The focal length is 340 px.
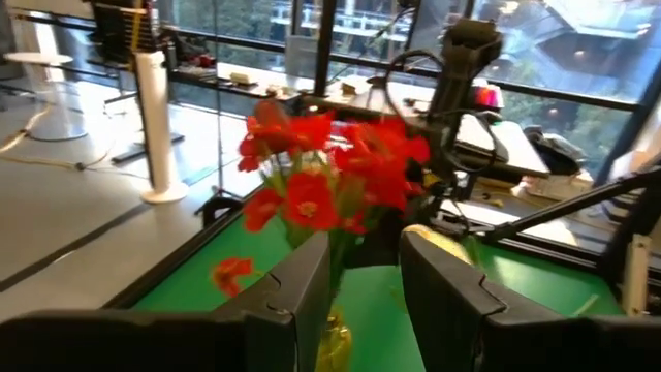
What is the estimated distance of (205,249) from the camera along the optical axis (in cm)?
60.4

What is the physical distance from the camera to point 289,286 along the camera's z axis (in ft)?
0.221

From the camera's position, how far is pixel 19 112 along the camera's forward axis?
11.401 feet

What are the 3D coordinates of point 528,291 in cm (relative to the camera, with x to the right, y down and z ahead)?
(36.6, 19.3, 62.4)

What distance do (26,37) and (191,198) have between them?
2731mm

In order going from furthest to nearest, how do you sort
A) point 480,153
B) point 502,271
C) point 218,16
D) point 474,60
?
1. point 218,16
2. point 480,153
3. point 502,271
4. point 474,60

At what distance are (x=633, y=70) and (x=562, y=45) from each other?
2.098 ft

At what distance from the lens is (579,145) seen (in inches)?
129.83

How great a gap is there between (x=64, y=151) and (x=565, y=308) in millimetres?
3631

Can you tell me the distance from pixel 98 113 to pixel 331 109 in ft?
12.025

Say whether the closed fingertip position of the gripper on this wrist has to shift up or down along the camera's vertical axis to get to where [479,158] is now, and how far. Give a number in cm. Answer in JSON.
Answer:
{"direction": "up", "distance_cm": 11.5}

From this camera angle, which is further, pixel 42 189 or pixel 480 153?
pixel 42 189

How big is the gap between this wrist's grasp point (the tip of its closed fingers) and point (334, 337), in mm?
262

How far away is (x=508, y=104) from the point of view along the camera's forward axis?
335.7 centimetres

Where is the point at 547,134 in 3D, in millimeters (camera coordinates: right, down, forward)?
(2121, -541, 3288)

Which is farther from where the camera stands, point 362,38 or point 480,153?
point 362,38

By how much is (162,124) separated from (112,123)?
5.743 ft

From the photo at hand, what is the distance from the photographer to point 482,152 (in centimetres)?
104.4

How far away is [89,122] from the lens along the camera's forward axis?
11.437ft

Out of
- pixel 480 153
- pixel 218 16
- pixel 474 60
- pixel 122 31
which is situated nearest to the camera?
pixel 474 60

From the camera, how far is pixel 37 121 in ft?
10.795

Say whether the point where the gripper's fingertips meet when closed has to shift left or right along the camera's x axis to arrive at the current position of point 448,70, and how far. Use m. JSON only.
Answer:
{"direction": "right", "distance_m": 0.170}

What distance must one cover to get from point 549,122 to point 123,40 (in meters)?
3.736

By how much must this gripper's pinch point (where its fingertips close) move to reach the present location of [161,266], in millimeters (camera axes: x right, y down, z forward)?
(-288, 104, 426)

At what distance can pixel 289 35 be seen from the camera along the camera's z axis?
3.377 meters

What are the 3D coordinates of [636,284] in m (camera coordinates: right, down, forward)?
(0.561, 0.176, 0.613)

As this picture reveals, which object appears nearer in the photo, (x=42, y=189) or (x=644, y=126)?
(x=42, y=189)
